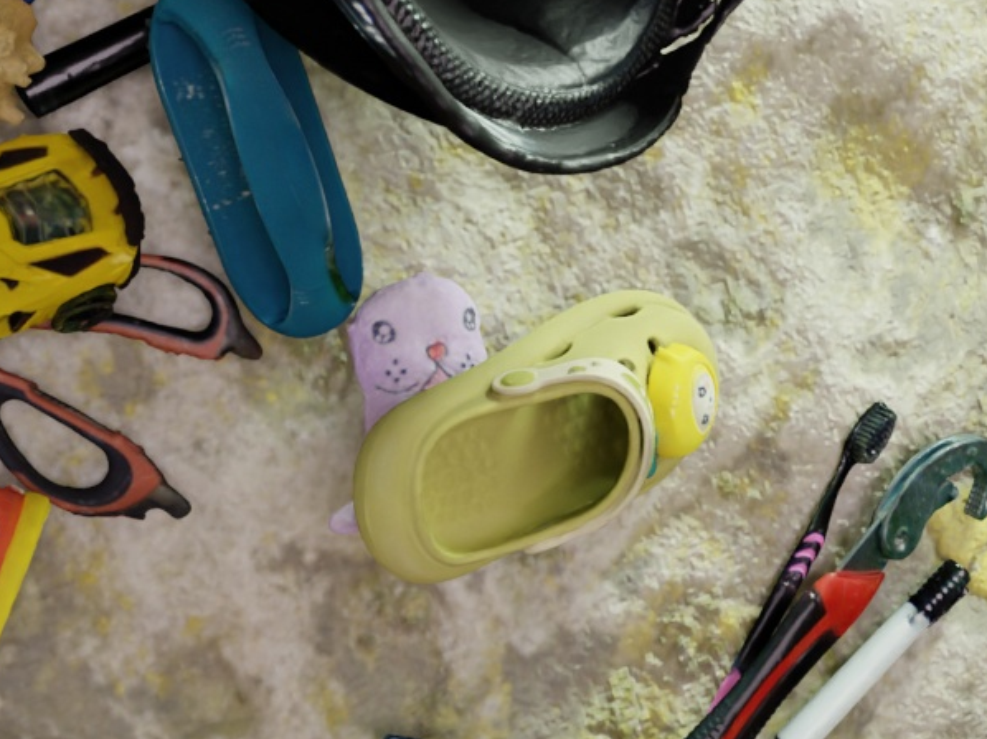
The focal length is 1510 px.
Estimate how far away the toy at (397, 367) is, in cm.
62.4
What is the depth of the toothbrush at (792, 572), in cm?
71.0
